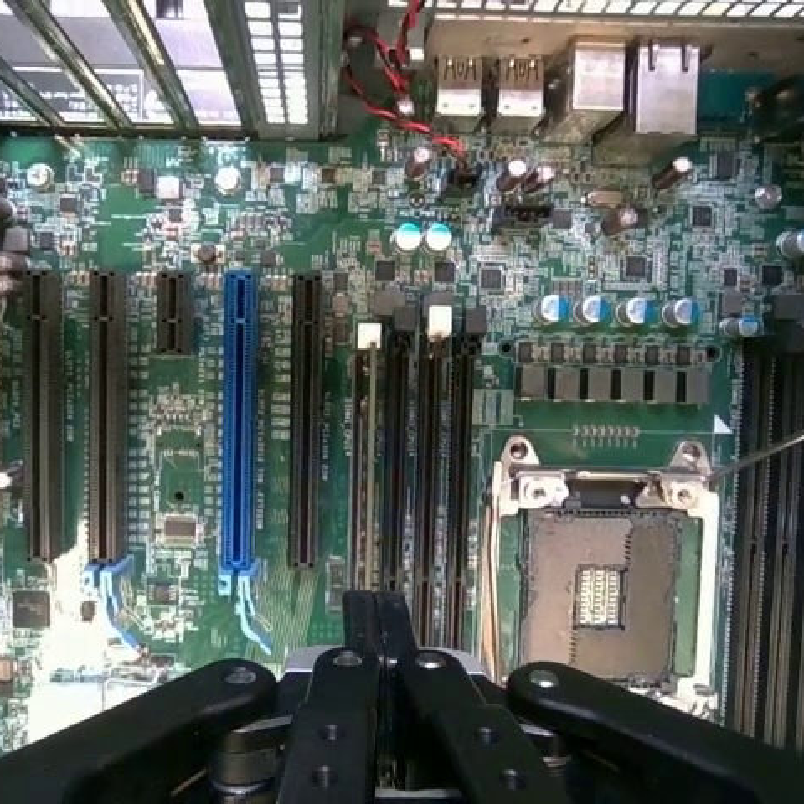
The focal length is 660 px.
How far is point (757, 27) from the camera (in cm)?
16.9
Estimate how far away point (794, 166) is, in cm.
20.7
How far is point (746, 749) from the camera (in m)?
0.084
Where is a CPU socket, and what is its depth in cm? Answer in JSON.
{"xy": [610, 587], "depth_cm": 21.0}
